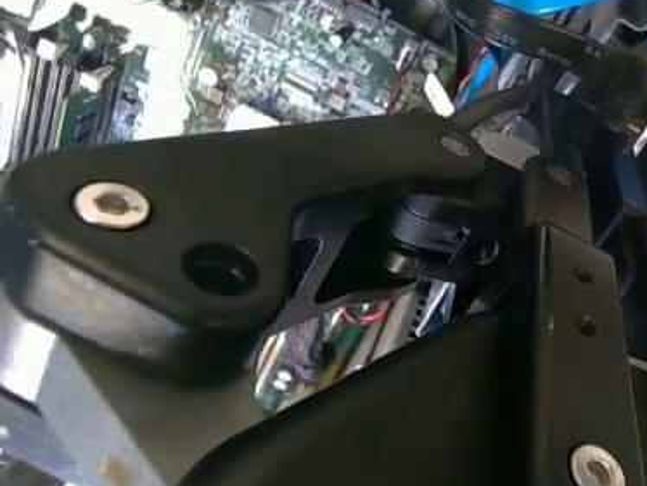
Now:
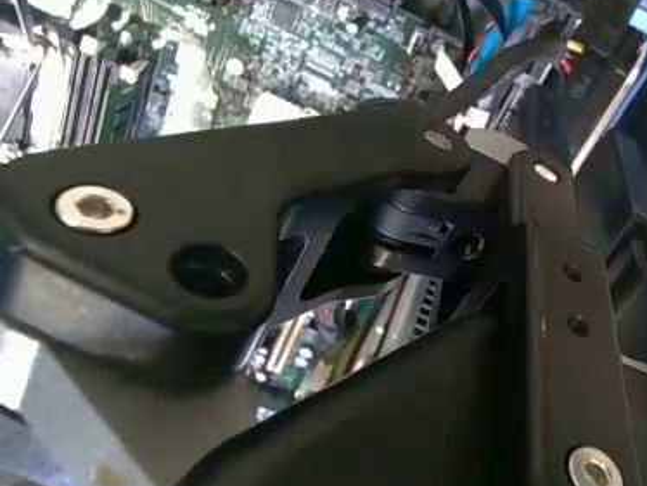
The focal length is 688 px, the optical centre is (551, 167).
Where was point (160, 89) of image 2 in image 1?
[127, 96]
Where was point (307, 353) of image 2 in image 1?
[286, 376]
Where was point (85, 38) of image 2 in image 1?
[42, 42]
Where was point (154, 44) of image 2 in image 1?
[122, 48]
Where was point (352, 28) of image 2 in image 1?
[336, 40]
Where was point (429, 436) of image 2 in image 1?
on the gripper
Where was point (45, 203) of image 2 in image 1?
on the gripper
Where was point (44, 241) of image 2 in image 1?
on the gripper
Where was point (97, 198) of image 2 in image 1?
on the gripper
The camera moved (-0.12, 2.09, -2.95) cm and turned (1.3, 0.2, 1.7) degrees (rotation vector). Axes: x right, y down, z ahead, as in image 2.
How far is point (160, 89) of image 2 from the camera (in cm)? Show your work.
Same point in image 1: (127, 96)
Lens distortion: small
With the camera's turn undone = (127, 96) rotated by (-1.3, -0.2, -1.7) degrees = (123, 124)
Parallax in x = 123 − 160 = -37 px
Pixels from centre = 123 − 551 = -428 px
Depth = (focal length × move right − pixels from centre × move ahead) / parallax = (688 × (-0.12) − (-428) × (-2.95)) / (-37) = (-82.56 − 1262.6) / (-37) = -1345.16 / (-37) = 36.4 cm
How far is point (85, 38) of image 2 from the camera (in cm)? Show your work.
Same point in image 1: (42, 42)
Lens distortion: too large to triangulate
Depth ≈ 32.9 cm
